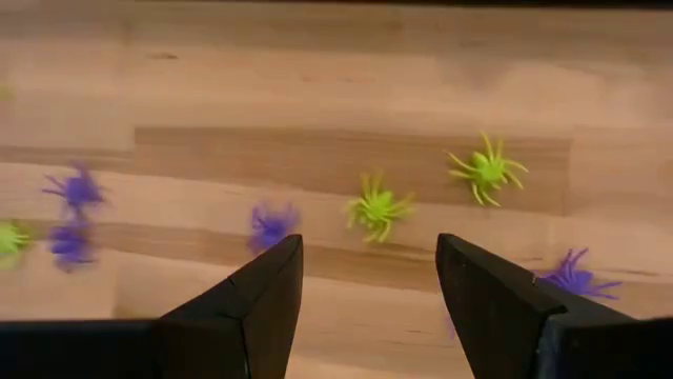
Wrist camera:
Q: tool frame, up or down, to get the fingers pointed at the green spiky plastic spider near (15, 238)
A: down
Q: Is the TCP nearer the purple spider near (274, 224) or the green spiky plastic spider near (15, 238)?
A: closer: the purple spider
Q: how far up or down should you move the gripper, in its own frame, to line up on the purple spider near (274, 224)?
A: 2.4 cm down
